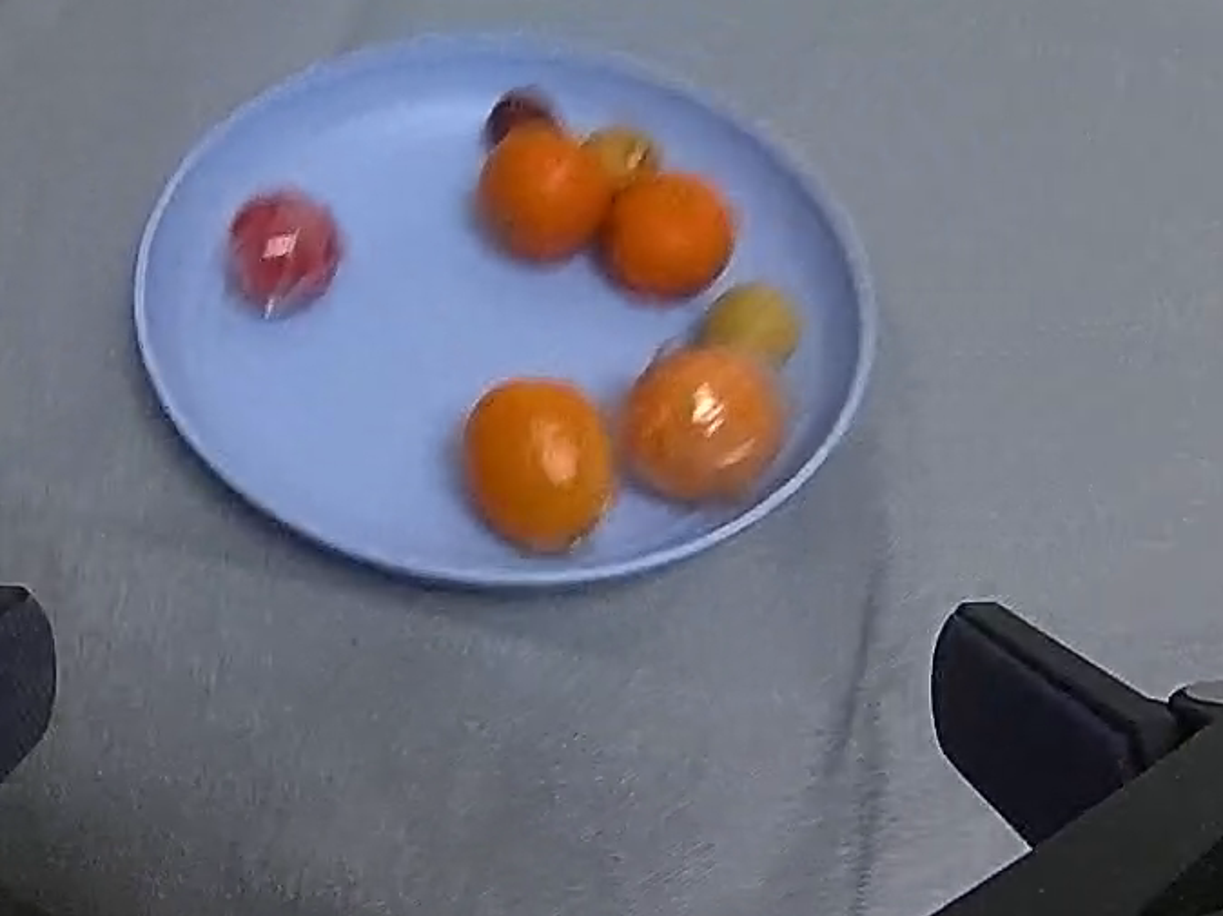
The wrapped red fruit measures 0.032 m across.
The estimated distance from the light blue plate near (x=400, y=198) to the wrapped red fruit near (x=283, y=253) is 0.052 m.
